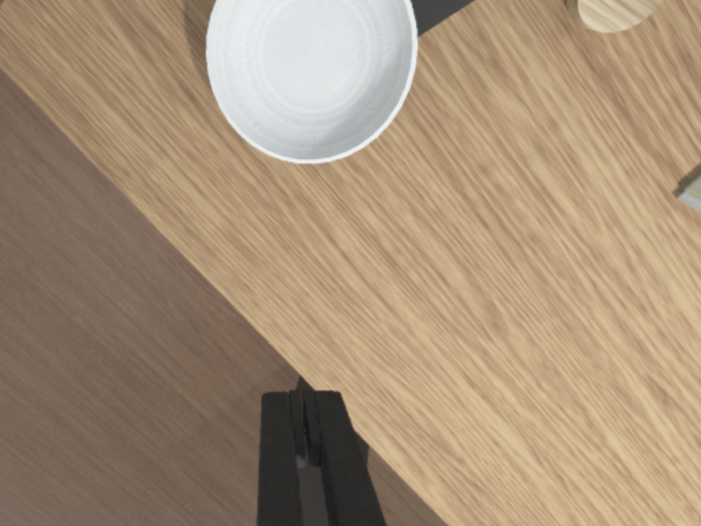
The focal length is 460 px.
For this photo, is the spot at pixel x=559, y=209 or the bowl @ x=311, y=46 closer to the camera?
Looks like the bowl @ x=311, y=46.
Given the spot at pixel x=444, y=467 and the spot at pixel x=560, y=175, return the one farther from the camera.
The spot at pixel x=444, y=467.
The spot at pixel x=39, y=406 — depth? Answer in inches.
Around 82.7 in.
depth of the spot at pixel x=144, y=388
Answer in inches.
Looks like 75.4 in.
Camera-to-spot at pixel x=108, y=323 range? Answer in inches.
68.7 in, roughly.
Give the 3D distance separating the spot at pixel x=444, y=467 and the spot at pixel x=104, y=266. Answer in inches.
I'd say 58.6 in.
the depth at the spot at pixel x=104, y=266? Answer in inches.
Its depth is about 63.0 in.
